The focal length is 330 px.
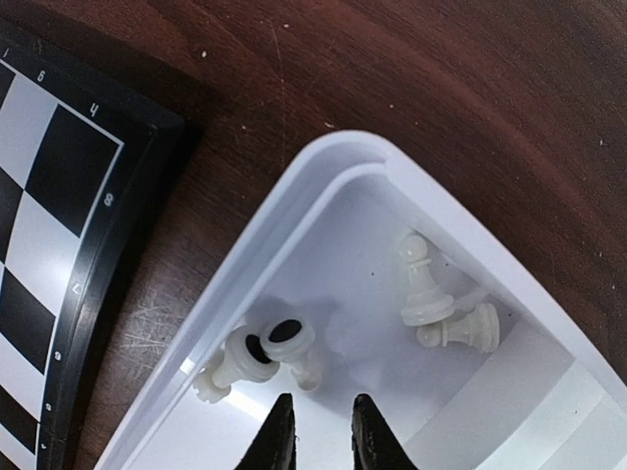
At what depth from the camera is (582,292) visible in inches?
3.99

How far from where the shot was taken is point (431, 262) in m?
0.093

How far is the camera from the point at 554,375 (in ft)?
0.230

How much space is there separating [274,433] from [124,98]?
0.098 meters

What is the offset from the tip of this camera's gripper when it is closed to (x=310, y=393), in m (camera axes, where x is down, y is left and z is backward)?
(-0.001, 0.004, -0.010)

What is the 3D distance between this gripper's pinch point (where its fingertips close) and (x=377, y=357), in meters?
0.024

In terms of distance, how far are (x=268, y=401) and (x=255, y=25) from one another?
124mm

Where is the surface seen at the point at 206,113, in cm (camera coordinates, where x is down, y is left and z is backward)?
(-3.7, 3.5, -9.5)

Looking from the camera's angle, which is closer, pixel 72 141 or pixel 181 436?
pixel 72 141

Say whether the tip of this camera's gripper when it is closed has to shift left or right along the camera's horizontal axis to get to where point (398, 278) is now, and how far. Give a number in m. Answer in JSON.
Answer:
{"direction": "right", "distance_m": 0.022}

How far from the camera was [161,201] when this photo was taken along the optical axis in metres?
0.093

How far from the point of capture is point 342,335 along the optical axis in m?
0.099

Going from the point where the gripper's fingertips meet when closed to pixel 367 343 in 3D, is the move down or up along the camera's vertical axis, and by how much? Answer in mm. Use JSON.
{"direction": "up", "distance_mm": 20}

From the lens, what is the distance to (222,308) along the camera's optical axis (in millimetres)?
60

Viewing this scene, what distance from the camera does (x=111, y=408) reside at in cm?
10.7

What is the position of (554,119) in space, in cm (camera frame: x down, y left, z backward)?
(-4.1, -8.5, -9.4)

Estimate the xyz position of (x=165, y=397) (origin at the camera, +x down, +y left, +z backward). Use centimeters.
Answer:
(3.7, 3.4, -6.3)

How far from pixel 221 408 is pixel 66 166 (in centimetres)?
9.6

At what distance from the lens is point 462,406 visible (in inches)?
3.70

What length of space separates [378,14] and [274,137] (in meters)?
0.054

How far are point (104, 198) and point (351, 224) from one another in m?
0.073

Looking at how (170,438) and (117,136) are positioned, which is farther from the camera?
(170,438)

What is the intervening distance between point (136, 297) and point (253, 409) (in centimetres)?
5.6

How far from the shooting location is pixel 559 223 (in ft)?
0.323
